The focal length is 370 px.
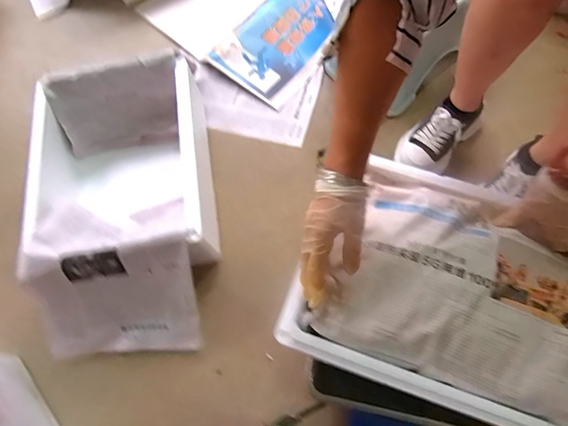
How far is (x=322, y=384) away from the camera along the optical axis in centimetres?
56.6

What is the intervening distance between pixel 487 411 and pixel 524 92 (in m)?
0.82

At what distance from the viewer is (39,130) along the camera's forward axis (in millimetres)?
772

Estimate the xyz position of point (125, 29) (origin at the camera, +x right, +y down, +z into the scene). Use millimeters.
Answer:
(-442, -517, 1087)

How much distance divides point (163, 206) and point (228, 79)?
0.40 metres

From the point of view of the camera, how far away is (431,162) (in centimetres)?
74.2

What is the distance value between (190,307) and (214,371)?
0.12 m

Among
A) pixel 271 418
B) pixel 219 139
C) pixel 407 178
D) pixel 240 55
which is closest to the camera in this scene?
pixel 407 178

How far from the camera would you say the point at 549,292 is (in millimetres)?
436

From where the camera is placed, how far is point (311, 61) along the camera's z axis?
0.93 m

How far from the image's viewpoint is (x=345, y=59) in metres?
0.34

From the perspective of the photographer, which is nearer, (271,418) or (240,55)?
(271,418)

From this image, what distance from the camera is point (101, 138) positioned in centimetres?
84.0

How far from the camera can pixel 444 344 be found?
1.394 feet

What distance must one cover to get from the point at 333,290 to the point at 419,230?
13.6 cm

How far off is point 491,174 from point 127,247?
2.770 ft

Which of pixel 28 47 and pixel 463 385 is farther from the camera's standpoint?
pixel 28 47

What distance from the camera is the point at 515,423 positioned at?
15.98 inches

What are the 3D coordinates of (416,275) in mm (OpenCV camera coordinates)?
(166, 78, 449)

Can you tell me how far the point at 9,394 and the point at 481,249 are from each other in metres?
0.70

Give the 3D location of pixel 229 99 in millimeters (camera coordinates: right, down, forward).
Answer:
(-130, -279, 923)

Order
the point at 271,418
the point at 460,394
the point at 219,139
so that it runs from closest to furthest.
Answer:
the point at 460,394 → the point at 271,418 → the point at 219,139
